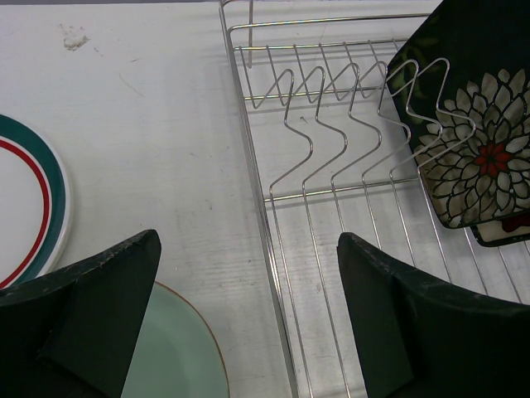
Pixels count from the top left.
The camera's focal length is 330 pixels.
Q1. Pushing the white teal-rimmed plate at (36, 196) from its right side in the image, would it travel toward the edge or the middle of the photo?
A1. the edge

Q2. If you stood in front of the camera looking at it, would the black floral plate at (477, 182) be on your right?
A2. no

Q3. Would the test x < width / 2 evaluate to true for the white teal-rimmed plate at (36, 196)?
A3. yes

